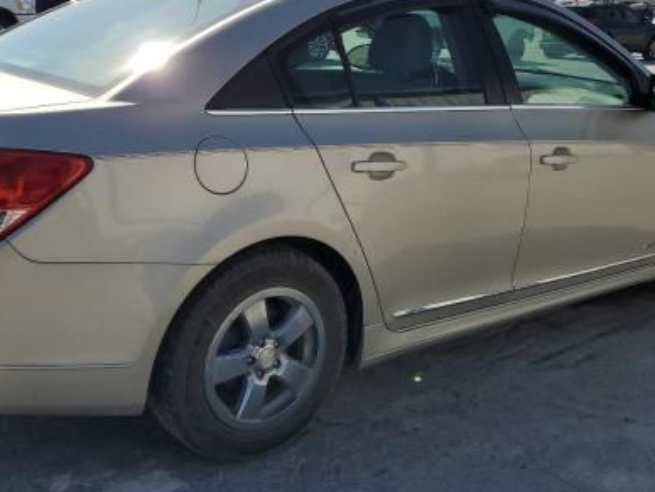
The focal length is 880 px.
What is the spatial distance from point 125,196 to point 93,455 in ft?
3.38

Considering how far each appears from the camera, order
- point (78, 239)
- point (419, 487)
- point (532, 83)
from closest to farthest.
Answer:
point (78, 239)
point (419, 487)
point (532, 83)

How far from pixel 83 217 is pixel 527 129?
6.19ft

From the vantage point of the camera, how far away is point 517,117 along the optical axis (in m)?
3.54

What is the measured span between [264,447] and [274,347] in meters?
0.36

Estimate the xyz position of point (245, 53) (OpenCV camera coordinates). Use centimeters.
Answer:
(-27, -64, 287)

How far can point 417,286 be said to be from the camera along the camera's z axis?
334 cm

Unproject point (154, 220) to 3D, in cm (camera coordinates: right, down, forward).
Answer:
(-51, -8, 258)

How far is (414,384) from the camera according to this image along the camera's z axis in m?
3.72

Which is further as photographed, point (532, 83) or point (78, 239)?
point (532, 83)

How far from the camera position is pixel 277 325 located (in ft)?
9.89

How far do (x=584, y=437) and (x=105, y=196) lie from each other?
79.0 inches

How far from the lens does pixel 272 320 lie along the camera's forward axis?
302 centimetres

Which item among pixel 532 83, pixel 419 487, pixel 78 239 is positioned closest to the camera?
pixel 78 239

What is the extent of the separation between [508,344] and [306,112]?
5.86 ft

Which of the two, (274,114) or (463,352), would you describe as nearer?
(274,114)

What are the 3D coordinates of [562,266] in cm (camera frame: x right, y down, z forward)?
(103, 9, 389)

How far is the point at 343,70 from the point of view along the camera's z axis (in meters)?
3.11

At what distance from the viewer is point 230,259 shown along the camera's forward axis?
2782mm

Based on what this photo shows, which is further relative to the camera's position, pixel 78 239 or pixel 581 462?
pixel 581 462

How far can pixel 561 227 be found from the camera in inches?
149

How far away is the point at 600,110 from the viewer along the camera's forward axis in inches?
153

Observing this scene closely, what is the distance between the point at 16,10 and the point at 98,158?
44.9 feet
